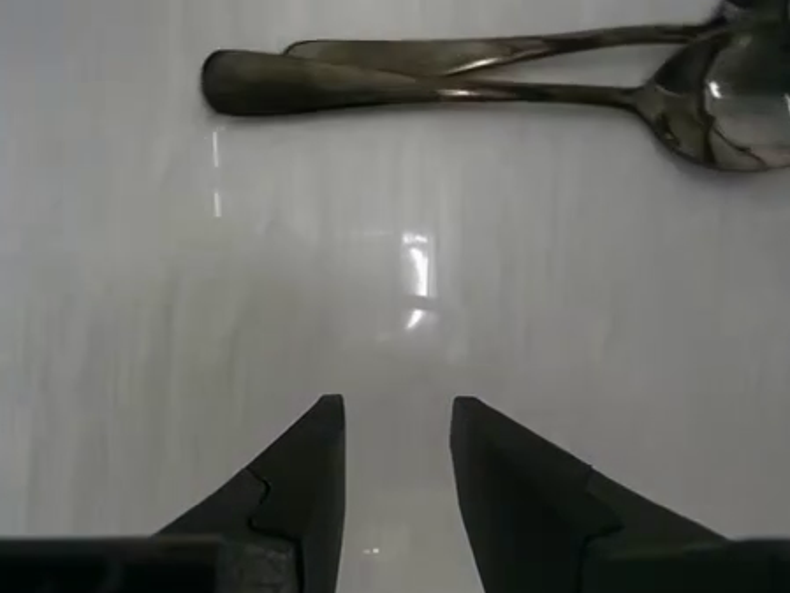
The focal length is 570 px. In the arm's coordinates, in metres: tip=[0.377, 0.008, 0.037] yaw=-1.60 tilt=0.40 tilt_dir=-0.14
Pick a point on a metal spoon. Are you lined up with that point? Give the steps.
Metal spoon: pixel (776, 88)
Spot straight below the gripper: (382, 401)
Gap right in the picture ≈ 0.098 m
Gap up in the picture ≈ 0.078 m
Picture right, in the arm's axes = (cos(yaw), sin(yaw)) = (cos(-1.60), sin(-1.60)) = (-0.029, -1.000)
Picture up, in the arm's axes = (-sin(yaw), cos(yaw)) = (1.000, -0.029)
Move = gap right * picture right + gap up * picture up = 0.098 * (-0.029, -1.000) + 0.078 * (1.000, -0.029) = (0.075, -0.100) m
Goal = tip + move = (0.377, 0.008) + (0.075, -0.100) = (0.452, -0.092) m
Length of the move = sqrt(0.075^2 + (-0.100)^2) = 0.125 m
Lined up (within 0.02 m)? 0.125 >= 0.02, so no
